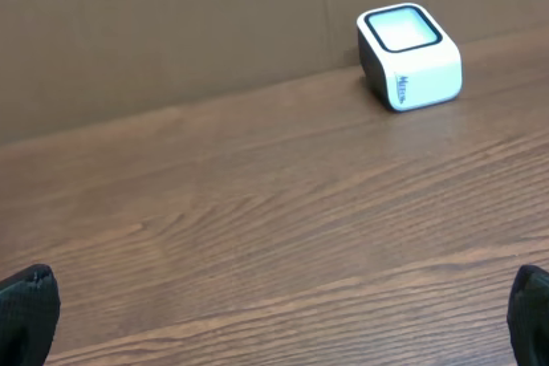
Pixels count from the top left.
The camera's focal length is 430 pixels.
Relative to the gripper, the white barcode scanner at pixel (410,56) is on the right.
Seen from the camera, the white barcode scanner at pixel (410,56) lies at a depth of forty-seven centimetres.
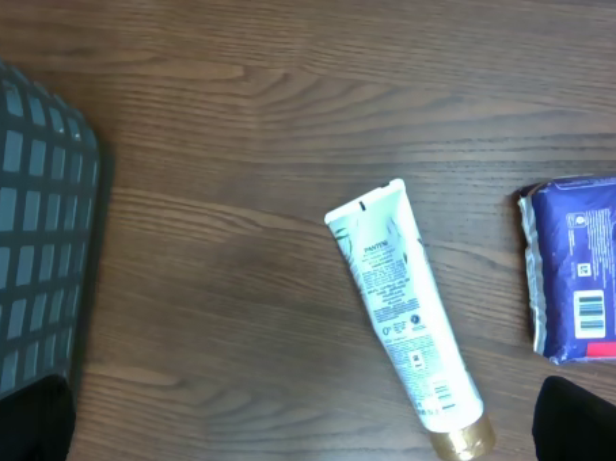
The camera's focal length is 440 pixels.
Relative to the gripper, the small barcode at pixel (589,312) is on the right.
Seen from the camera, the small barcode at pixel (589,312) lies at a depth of thirty centimetres.
